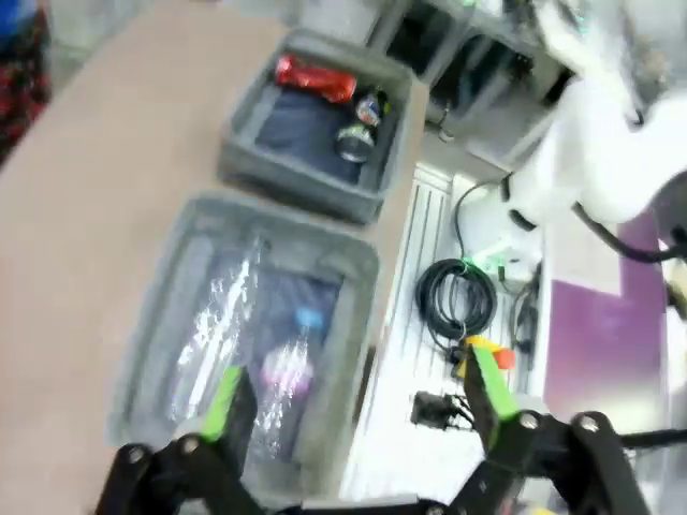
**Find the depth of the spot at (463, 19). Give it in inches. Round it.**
51 in

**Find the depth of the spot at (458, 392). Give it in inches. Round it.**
26 in

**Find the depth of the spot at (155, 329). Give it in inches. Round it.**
15 in

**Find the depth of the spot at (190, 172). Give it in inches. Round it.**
19 in

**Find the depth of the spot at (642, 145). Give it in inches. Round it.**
16 in

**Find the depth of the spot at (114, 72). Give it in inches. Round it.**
20 in

